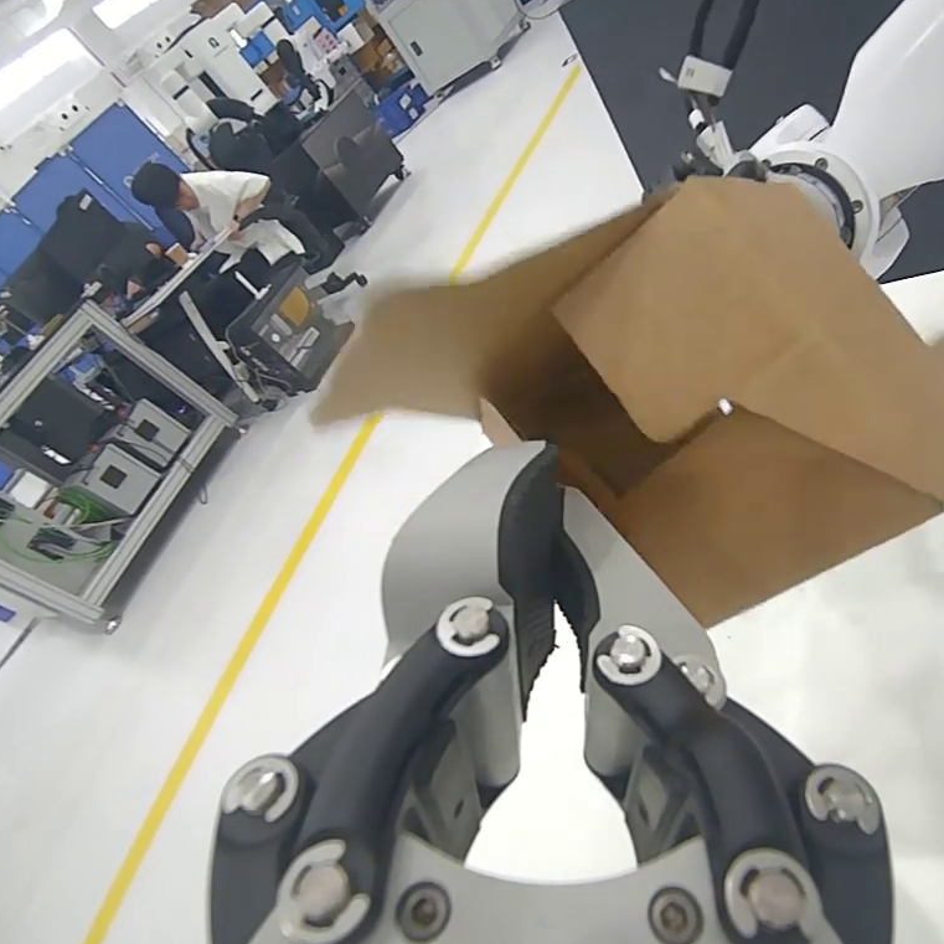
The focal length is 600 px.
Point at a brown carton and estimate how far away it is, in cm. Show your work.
Position in the image: (609, 344)
Opposite edges: (494, 273), (943, 505)
Apparent span = √((943 - 494)² + (505 - 273)²) = 505 px
Actual span ≈ 9.4 cm
Distance from the camera = focal length · actual span / apparent span = 600 · 9.4 / 505 = 11.2 cm
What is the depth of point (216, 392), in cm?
312.1
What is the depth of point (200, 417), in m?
3.05
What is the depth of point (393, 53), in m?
5.35
